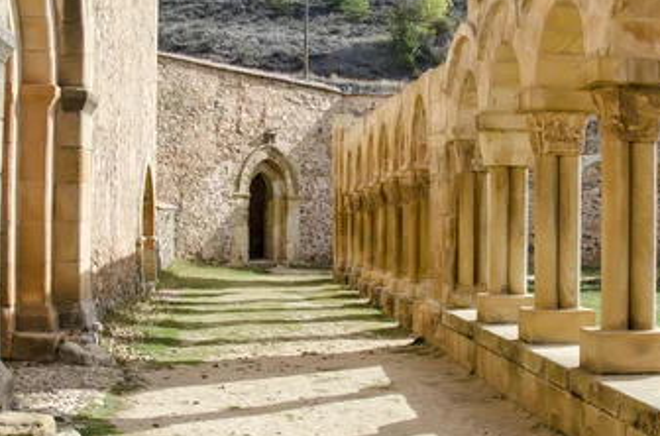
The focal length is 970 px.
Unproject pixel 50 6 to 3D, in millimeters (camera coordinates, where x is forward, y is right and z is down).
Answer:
(8286, -2359, -1783)

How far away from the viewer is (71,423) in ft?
19.4

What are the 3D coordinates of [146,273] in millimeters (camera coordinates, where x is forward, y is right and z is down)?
(16067, -2997, 913)

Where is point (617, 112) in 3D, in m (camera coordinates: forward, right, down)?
(5.60, 1.67, -0.61)

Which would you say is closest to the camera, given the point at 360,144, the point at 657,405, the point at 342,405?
the point at 657,405

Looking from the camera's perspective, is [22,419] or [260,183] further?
[260,183]

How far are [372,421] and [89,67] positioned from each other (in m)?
4.41

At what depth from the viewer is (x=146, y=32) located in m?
15.5

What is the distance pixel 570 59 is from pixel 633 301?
2211 mm

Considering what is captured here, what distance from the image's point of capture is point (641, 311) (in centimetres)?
563

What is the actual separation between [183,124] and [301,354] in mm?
14686

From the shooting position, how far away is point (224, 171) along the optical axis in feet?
79.6

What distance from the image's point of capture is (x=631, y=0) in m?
5.56

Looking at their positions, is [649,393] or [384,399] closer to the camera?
[649,393]

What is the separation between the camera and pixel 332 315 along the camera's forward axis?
13244mm

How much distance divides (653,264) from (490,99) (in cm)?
339

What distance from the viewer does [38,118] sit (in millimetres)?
8306

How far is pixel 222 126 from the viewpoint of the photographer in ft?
79.2

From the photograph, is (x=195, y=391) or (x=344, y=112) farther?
(x=344, y=112)

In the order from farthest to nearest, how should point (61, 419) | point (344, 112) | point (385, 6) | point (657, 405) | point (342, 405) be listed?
point (385, 6) → point (344, 112) → point (342, 405) → point (61, 419) → point (657, 405)

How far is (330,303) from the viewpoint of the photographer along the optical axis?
49.5ft

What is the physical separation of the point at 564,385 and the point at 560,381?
0.25 ft

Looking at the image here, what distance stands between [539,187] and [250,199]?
20.3 metres
